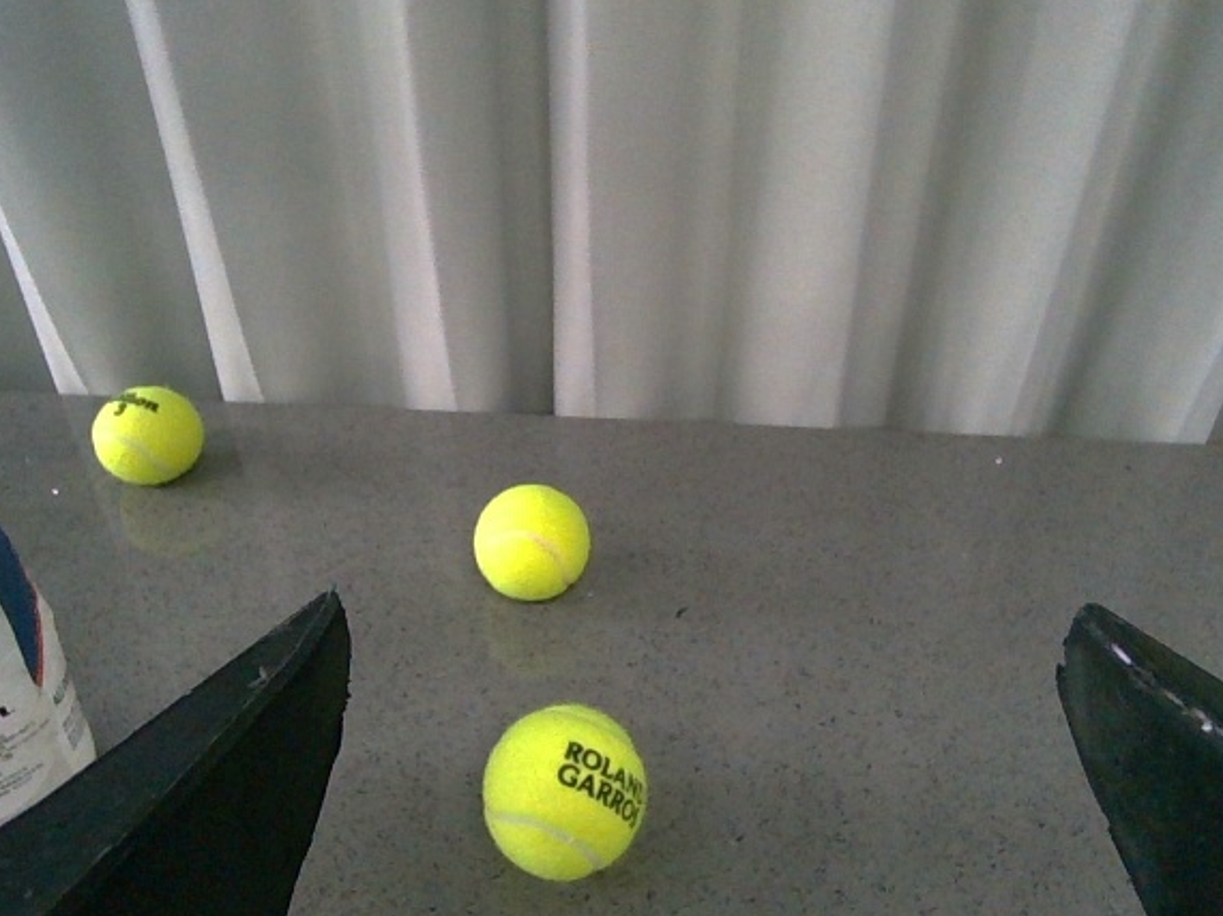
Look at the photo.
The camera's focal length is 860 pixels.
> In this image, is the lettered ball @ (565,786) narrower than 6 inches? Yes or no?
yes
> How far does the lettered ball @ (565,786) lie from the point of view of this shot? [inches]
~12.5 inches
